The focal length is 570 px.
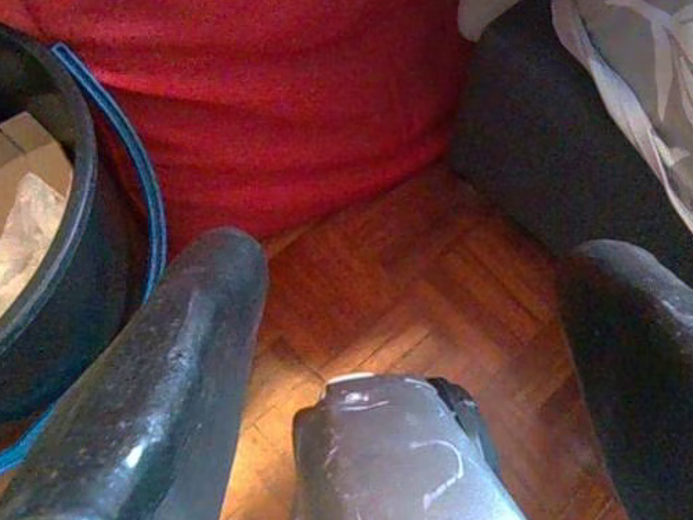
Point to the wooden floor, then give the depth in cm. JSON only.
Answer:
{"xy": [399, 251], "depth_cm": 61.0}

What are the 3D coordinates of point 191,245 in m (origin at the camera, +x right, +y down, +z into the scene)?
(-0.026, -0.002, 0.095)

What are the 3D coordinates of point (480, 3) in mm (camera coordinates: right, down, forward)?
(127, -245, 513)

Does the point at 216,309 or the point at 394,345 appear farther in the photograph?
the point at 394,345

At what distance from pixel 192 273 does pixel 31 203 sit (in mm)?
436

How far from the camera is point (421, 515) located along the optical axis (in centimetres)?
14.4

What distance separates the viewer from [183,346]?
2.61 inches

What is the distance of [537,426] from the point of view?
1.775ft

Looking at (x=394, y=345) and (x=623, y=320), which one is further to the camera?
(x=394, y=345)

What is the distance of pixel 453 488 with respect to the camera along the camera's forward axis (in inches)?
6.03

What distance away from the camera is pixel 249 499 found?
0.527 m

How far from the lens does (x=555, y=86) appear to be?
41.5 centimetres

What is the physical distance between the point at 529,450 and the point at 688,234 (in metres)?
0.256

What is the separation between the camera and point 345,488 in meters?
0.161

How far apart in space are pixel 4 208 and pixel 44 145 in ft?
0.202

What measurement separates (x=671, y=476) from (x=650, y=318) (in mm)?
19

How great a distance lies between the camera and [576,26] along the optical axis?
383mm
